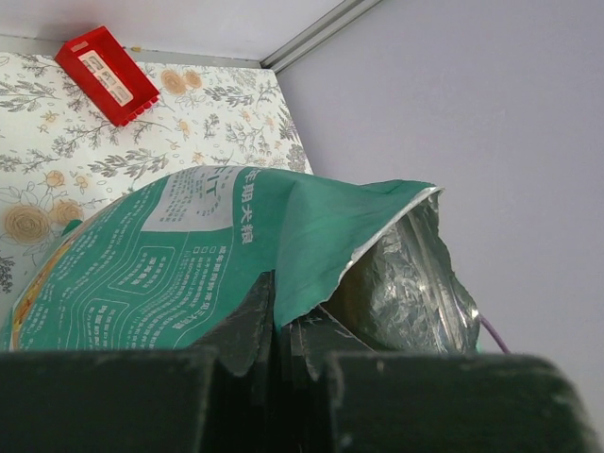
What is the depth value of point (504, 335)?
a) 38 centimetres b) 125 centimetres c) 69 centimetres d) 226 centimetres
c
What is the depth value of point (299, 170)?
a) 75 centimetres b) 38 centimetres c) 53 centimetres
a
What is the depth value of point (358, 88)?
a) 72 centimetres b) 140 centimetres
a
